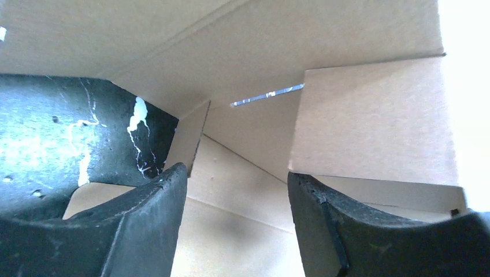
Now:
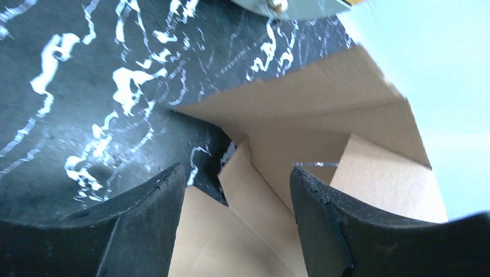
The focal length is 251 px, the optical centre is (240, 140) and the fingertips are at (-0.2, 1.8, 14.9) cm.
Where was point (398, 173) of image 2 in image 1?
[391, 90]
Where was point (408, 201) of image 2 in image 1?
[419, 124]
